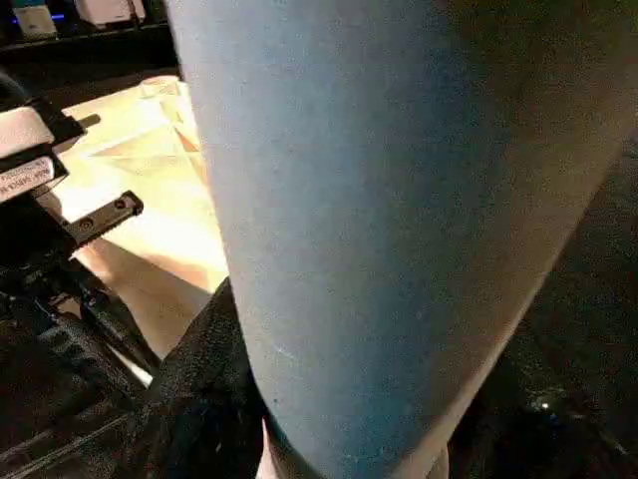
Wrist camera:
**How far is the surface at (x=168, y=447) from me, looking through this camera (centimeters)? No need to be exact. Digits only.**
6

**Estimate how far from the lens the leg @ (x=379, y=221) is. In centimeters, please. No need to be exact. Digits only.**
5

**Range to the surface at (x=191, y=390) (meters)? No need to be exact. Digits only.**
0.07

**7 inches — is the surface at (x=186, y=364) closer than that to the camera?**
yes

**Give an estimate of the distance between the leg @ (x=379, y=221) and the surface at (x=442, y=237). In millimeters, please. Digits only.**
8

